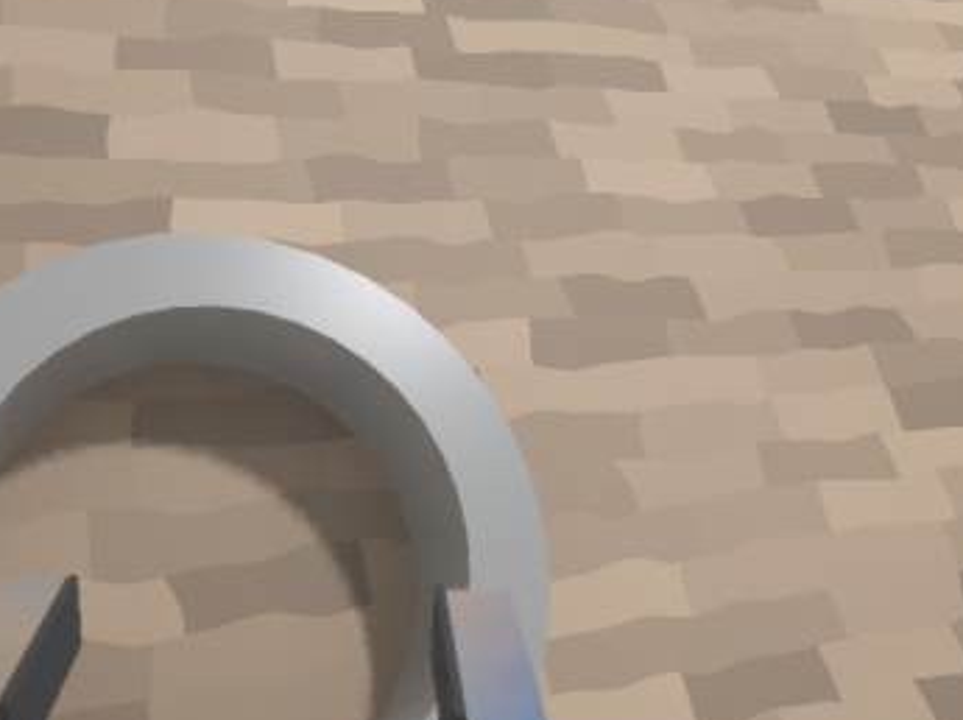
Question: Need to align with the roll of tape at pixel (96, 341): what's my horizontal and vertical correction?
Answer: Move 0.029 meters left and 0.023 meters up.

Question: left/right + up/down from the gripper axis to the spot at (791, 68)
Answer: The offset is 0.131 meters right and 0.063 meters up.

Question: Is the spot at (693, 436) on the gripper's line, within 0.04 meters?
Answer: no

